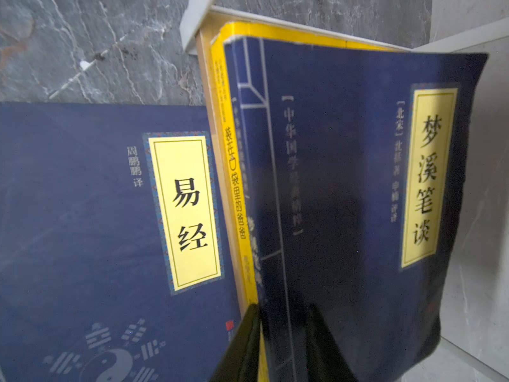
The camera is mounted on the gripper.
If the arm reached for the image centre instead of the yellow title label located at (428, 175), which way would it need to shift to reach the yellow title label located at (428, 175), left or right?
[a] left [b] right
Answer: b
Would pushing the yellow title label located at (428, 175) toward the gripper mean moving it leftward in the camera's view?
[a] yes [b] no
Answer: a
